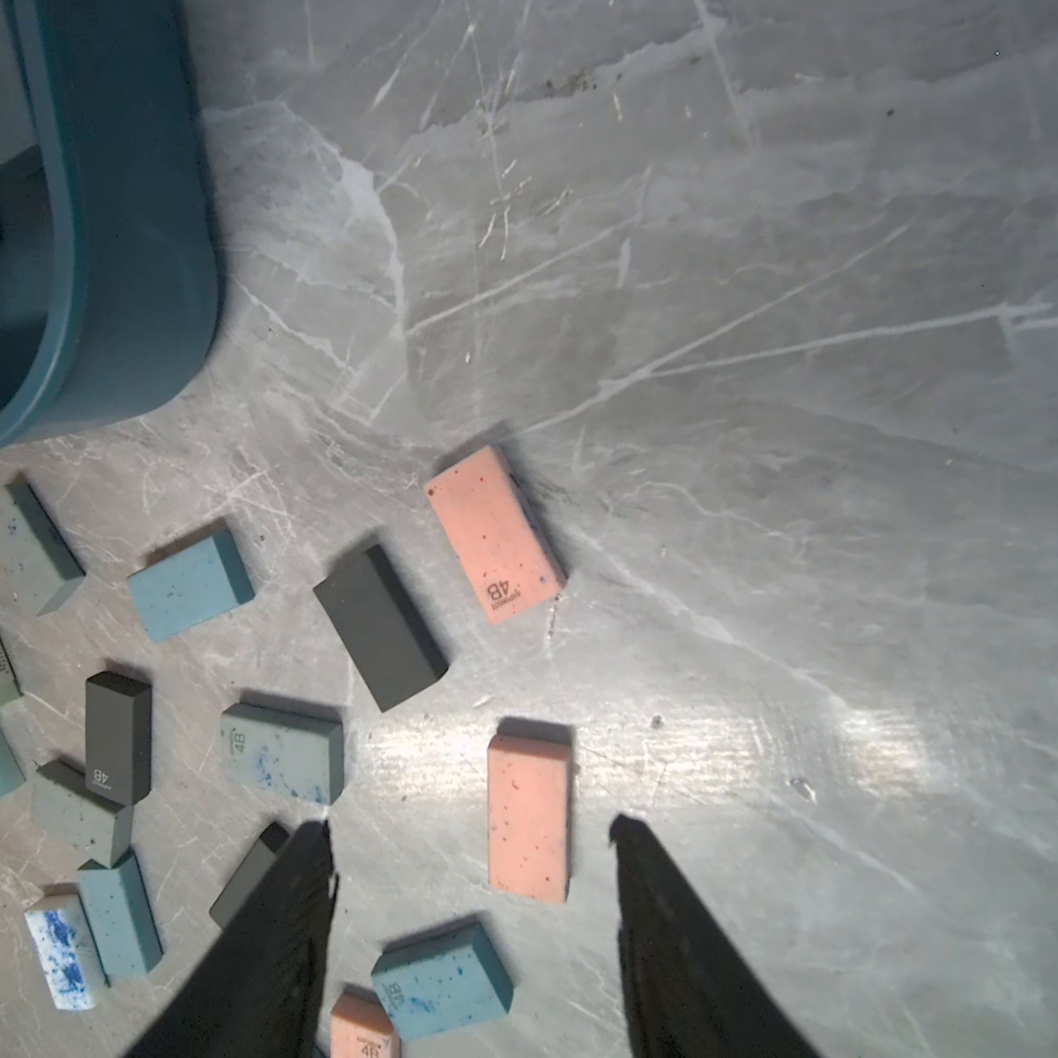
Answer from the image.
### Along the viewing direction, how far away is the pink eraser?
18.0 cm

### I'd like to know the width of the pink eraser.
2.6 cm

